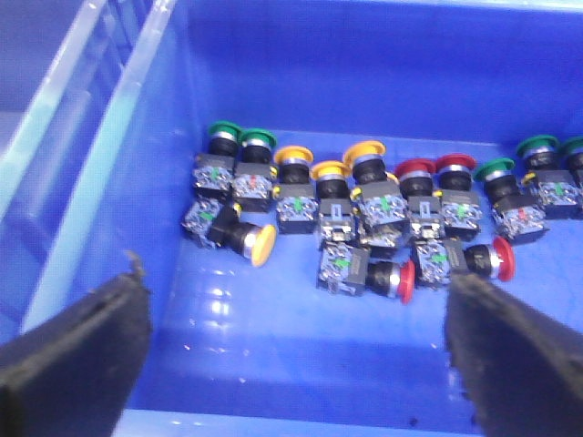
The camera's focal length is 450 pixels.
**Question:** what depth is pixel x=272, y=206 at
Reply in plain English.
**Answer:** Roughly 422mm.

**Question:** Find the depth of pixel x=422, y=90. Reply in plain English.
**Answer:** 416mm, roughly.

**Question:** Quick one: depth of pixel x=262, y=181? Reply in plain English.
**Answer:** I'd estimate 409mm.

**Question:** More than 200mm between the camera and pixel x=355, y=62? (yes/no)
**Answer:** yes

